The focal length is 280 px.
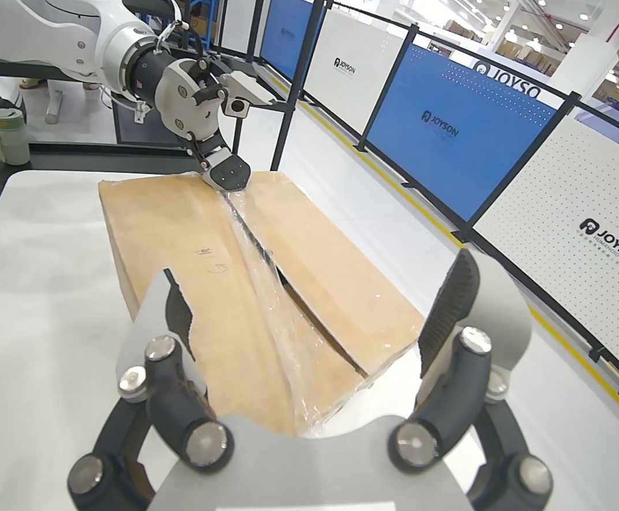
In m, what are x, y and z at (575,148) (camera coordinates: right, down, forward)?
(1.645, -0.648, 1.544)

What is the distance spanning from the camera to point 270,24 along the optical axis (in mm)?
3320

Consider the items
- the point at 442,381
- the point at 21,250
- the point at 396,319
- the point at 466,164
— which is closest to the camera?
the point at 442,381

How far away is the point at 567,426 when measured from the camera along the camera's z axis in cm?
115.0

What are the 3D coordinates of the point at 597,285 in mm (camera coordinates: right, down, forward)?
(1783, 200, 1573)

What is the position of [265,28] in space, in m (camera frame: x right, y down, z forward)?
(-0.596, -2.879, 3.396)

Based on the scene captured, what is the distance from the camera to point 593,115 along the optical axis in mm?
1441

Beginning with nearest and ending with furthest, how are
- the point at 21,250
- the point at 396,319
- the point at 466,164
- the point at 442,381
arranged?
the point at 442,381, the point at 396,319, the point at 21,250, the point at 466,164

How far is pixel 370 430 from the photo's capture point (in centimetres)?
6.0

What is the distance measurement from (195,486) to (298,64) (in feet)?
2.869

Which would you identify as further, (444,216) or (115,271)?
(444,216)

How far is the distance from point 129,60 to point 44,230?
293 millimetres

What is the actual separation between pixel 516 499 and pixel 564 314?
7.831 ft

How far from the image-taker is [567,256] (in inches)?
66.38

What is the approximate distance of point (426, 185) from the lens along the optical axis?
2.441 m

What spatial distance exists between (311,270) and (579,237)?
2166 mm

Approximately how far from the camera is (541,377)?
1.309m

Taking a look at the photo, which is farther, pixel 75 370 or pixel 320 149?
pixel 320 149

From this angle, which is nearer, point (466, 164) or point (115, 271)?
point (115, 271)

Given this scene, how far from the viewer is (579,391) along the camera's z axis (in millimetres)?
1322

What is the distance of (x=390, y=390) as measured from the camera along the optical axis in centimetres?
40.0

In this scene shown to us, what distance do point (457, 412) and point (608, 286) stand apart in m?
2.309

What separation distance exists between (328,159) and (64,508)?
237.9cm
